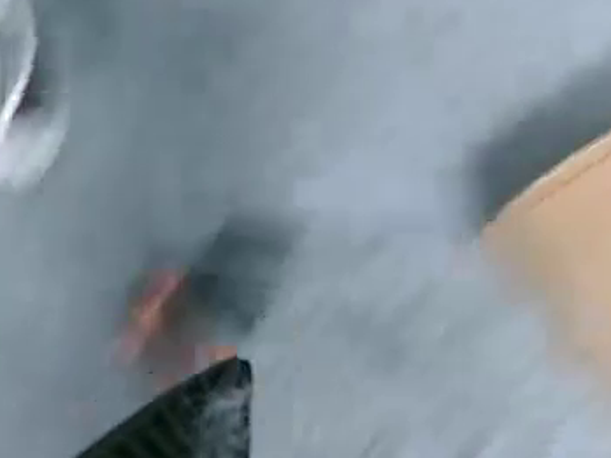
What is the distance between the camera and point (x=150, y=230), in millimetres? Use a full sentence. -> In camera coordinates, point (x=150, y=230) has a depth of 351 millimetres.
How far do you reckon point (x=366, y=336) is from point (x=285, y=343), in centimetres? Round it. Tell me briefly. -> Straight-line distance, point (x=366, y=336) to point (x=285, y=343): 4 centimetres.
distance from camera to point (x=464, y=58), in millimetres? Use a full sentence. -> The camera sees point (x=464, y=58) at a depth of 399 millimetres.
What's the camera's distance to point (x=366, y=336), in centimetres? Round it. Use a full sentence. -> Point (x=366, y=336) appears at a camera distance of 34 centimetres.
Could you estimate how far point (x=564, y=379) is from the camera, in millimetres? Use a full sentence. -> The camera sees point (x=564, y=379) at a depth of 344 millimetres.
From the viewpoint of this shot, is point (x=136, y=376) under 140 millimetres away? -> Nope.
